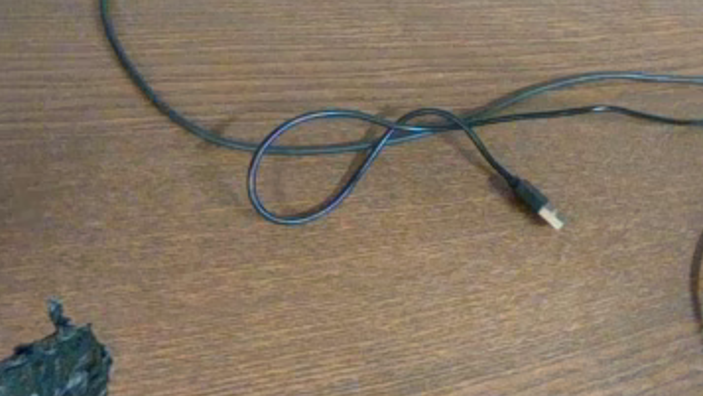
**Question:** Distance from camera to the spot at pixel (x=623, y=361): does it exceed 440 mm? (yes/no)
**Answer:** No

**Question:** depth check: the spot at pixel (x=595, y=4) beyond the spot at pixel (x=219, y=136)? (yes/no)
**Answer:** Yes

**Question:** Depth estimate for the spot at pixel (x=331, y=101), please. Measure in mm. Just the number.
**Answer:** 326

